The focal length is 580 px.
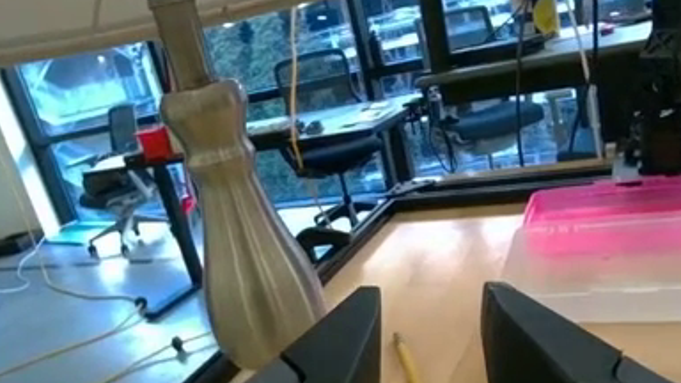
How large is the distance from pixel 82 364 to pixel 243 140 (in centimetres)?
259.3

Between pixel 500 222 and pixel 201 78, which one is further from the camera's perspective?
pixel 500 222

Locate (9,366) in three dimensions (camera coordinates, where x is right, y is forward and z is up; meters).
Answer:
(-1.495, 2.655, -0.795)

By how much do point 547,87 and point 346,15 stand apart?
2.43m

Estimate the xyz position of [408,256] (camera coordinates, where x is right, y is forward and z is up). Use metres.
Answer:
(0.081, 0.669, -0.076)

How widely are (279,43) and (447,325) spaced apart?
3.25 m

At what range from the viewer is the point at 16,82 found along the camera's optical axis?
184.31 inches

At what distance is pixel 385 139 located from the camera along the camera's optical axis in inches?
88.02

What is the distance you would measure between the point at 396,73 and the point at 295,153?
1394 millimetres

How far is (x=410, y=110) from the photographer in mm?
2190

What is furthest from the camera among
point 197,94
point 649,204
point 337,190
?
point 337,190

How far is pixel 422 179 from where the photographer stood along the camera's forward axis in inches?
33.90

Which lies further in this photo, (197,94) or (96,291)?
(96,291)

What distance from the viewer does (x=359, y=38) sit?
128.00 inches

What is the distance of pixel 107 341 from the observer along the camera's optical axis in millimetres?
2693

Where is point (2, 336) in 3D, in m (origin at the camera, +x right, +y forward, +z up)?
(-1.740, 3.036, -0.750)

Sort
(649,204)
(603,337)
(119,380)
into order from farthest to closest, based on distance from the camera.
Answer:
(119,380) > (649,204) > (603,337)

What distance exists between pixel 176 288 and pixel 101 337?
497mm

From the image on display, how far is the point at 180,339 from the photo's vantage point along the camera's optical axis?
2.47 metres

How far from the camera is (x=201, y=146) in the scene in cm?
26.6

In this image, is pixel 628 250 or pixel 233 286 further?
pixel 628 250

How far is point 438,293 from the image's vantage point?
560mm

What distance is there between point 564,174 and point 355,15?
2.66m
